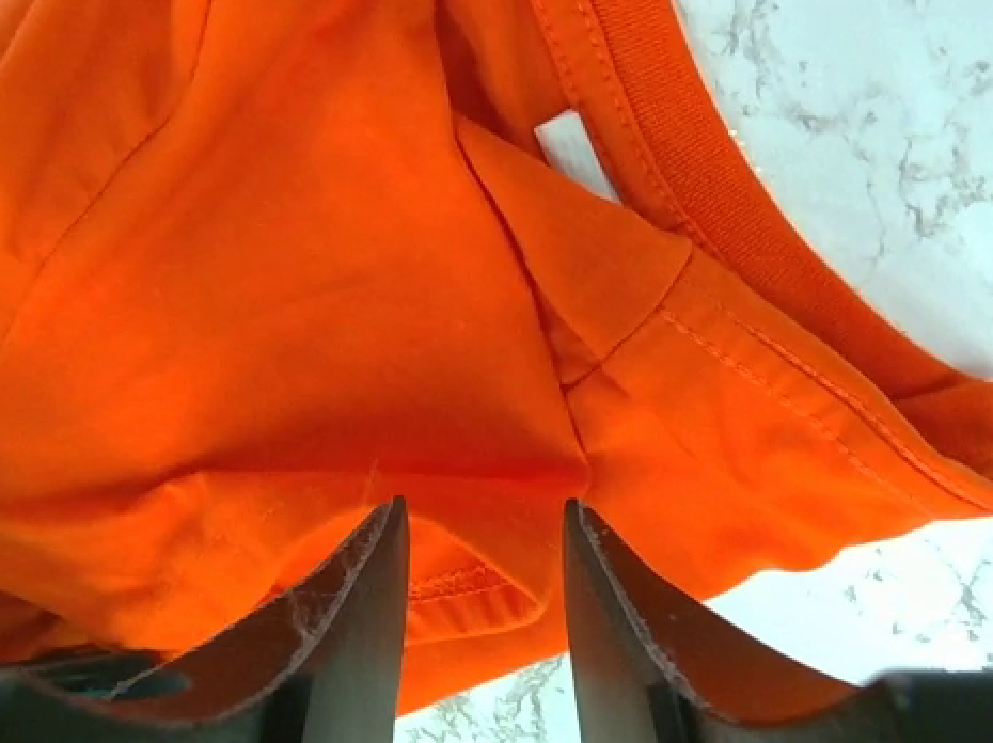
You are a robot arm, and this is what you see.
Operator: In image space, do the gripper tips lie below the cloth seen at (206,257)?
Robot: yes
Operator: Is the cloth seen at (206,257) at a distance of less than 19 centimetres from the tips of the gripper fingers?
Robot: yes
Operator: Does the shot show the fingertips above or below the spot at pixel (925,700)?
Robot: above
